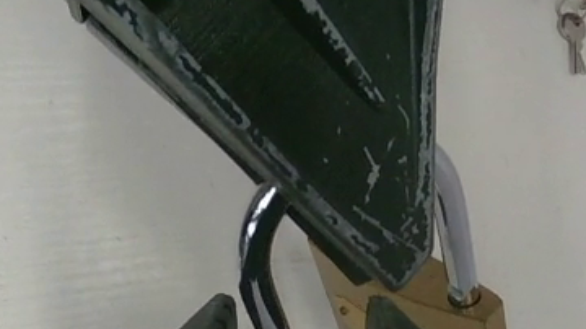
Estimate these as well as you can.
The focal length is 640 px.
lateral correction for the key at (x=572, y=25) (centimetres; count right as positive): +13.7
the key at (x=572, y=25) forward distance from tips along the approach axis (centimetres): 20.9
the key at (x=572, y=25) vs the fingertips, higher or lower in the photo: higher
